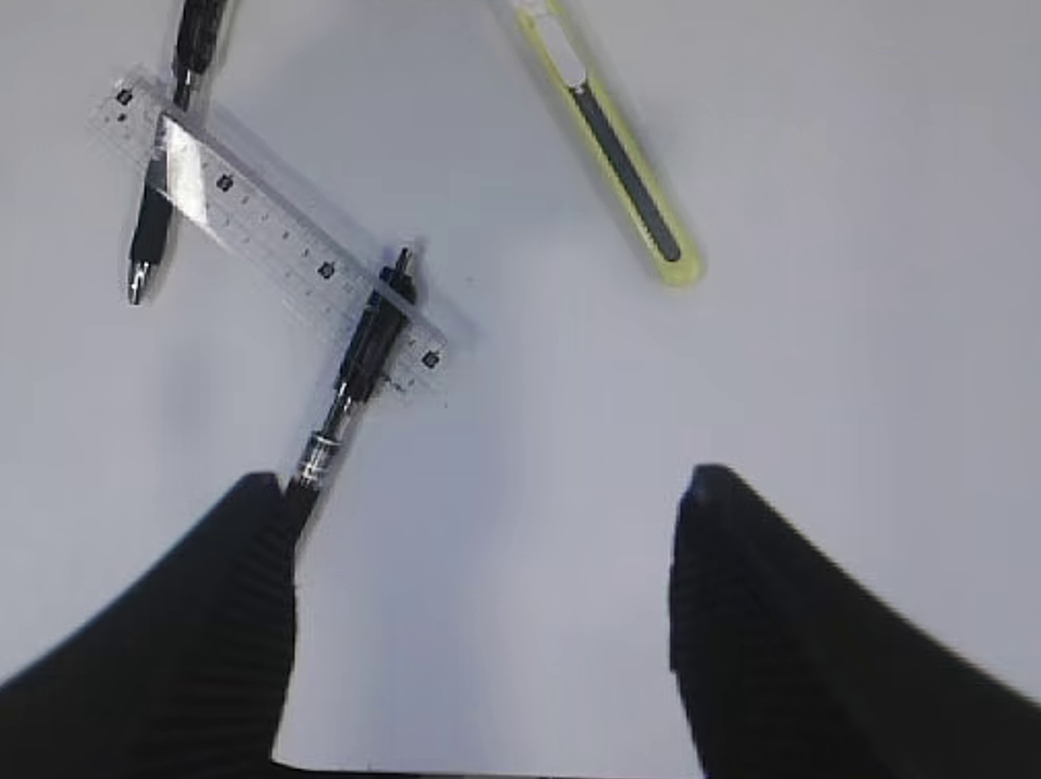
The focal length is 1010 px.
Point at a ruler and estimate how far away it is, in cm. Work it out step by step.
Position in the image: (225, 192)
Edges: (113, 87), (443, 372)
Apparent size = √((443 − 113)² + (372 − 87)²) = 436 px
Real size ≈ 16.2 cm
Distance = focal length × real size ÷ apparent size = 1010 × 16.2 ÷ 436 = 37.5 cm
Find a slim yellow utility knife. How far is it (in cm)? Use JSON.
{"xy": [543, 17], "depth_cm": 36.0}
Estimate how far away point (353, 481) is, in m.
0.371
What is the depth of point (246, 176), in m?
0.372
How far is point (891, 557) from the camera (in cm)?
35.1
